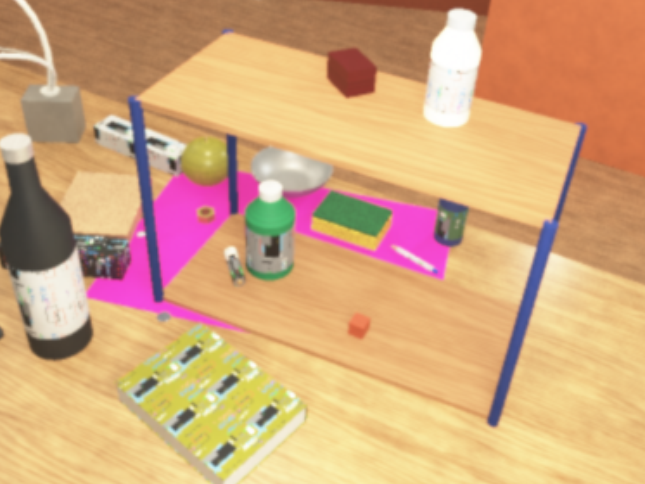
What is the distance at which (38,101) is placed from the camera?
4.149 feet

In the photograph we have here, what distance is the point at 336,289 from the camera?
1.064m

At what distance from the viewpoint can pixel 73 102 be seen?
1.276 metres

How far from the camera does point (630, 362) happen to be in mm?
994

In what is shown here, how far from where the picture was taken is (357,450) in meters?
0.885

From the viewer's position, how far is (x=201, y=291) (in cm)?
105.3

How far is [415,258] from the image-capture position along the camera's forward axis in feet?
3.674

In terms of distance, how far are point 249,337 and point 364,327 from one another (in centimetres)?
15.2

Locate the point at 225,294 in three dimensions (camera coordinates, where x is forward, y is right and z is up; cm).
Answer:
(104.9, -13.1, -7.1)

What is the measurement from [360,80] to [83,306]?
0.439 metres

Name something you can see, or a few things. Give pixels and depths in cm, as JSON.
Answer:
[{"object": "bowl", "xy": [291, 171], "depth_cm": 127.7}, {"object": "bottle", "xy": [450, 223], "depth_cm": 112.3}, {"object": "box", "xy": [104, 204], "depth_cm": 116.3}]

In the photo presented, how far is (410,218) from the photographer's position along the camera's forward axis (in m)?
1.202

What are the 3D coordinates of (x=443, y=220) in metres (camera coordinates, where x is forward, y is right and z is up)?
(1.125, 0.187, 0.033)
